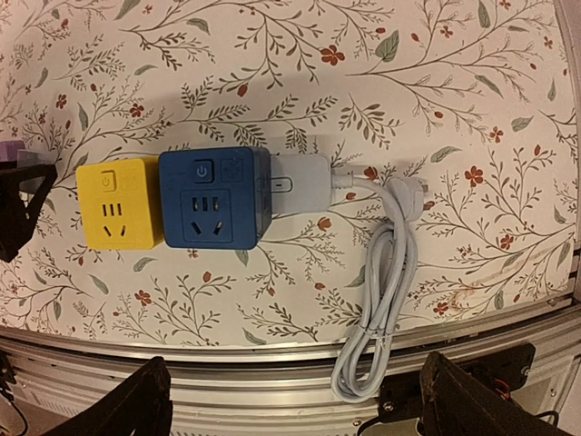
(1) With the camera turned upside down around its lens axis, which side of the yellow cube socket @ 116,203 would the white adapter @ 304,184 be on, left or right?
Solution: left
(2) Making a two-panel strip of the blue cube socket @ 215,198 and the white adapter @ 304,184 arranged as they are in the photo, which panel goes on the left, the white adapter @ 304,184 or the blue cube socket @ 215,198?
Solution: the blue cube socket
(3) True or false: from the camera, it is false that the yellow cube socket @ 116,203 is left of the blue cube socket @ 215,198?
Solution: false
